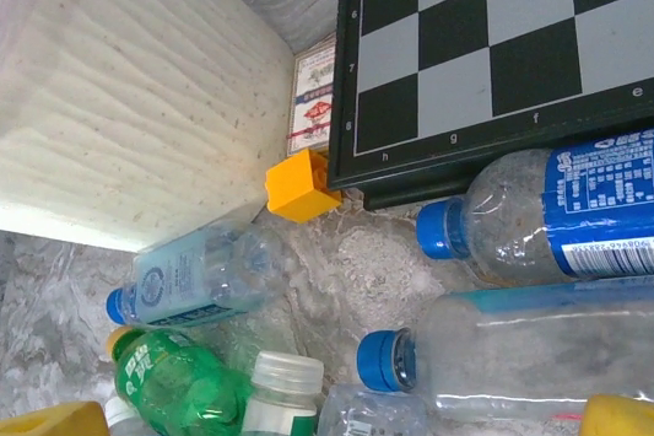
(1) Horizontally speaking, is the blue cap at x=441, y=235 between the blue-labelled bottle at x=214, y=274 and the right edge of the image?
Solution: yes
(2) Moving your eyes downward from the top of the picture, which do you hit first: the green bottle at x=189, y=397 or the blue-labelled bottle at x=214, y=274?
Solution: the blue-labelled bottle
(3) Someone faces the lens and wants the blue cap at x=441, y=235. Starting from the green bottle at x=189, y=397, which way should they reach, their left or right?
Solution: left
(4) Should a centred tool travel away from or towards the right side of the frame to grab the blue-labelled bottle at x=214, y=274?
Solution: away from
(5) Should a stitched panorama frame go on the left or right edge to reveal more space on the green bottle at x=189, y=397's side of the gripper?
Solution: left
